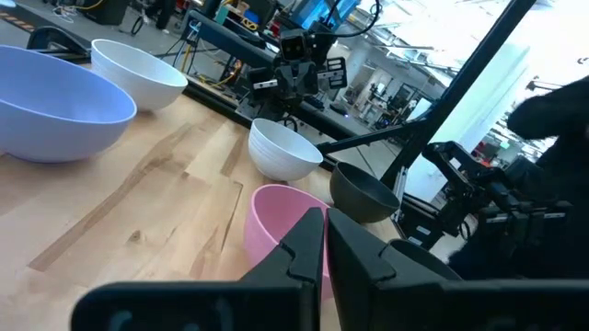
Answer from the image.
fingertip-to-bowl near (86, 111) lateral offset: Left: 24.4 centimetres.
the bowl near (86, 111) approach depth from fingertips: 23.2 centimetres.
